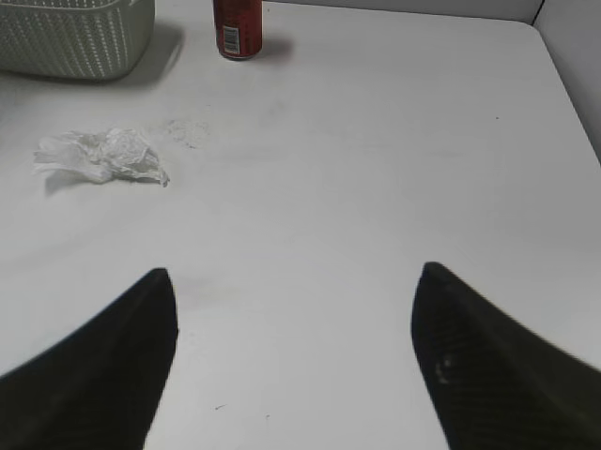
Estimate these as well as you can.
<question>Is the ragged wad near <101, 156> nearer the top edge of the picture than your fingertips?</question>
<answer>yes</answer>
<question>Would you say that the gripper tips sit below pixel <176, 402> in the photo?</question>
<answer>no</answer>
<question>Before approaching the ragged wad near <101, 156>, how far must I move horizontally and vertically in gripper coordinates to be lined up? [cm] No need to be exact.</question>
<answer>left 17 cm / down 6 cm</answer>
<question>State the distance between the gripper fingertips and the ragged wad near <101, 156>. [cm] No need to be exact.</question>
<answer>36 cm</answer>
